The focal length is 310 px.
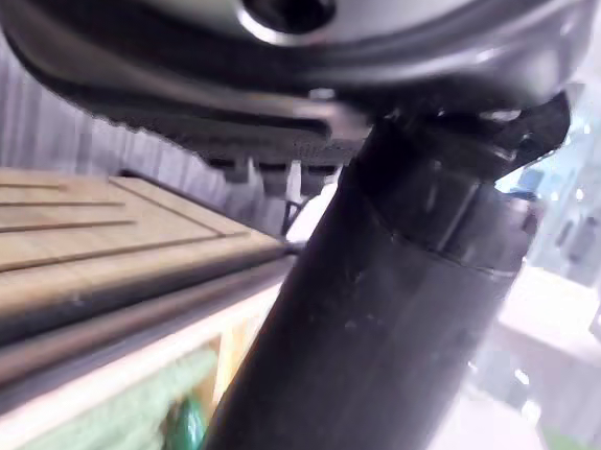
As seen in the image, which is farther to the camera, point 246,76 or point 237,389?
point 237,389

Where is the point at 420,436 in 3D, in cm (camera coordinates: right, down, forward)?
(2.4, 4.3, 6.1)

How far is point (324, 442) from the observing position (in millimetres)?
59

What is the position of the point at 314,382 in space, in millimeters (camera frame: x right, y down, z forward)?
(3, 31, 60)

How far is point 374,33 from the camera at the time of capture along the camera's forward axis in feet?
0.136

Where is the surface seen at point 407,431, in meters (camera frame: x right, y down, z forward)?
(0.021, 0.041, 0.060)

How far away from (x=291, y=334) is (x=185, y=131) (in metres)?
0.046

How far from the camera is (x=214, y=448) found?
0.076 m

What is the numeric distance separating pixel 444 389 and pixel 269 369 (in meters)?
0.036

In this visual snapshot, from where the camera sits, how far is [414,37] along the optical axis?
41mm

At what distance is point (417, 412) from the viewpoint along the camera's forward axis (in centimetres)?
6.2

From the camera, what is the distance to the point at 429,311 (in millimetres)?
56

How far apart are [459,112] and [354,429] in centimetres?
6.1

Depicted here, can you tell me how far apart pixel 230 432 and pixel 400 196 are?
6.0cm

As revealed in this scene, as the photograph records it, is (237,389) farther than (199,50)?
Yes

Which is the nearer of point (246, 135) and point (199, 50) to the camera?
point (199, 50)

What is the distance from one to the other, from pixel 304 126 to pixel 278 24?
18 mm

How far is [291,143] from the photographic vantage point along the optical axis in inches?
2.70

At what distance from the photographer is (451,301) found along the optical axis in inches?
2.23

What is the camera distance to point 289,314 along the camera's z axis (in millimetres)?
62

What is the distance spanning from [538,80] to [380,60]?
23mm
